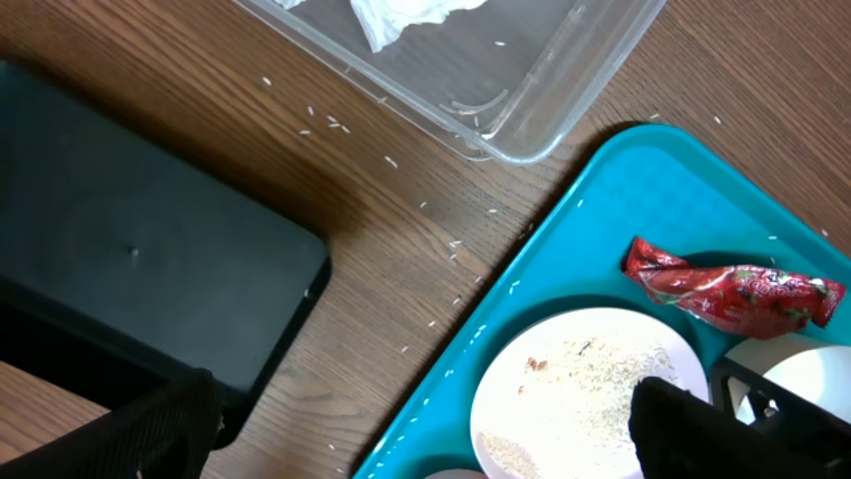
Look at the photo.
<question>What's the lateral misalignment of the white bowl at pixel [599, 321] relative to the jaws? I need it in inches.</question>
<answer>right 5.1 in</answer>
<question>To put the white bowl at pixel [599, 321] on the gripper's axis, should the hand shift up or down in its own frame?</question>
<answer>down</answer>
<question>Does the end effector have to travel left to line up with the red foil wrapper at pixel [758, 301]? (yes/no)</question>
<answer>no</answer>
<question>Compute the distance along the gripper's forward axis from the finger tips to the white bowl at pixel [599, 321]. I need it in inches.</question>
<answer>7.6 in</answer>
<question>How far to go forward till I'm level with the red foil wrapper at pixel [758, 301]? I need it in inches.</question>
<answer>7.1 in</answer>
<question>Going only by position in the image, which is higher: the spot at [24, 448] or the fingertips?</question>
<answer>the fingertips</answer>
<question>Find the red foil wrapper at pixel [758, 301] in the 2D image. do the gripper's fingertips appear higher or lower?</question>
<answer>lower</answer>
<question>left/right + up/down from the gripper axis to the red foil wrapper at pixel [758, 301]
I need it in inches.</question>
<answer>right 9.2 in; down 3.9 in</answer>
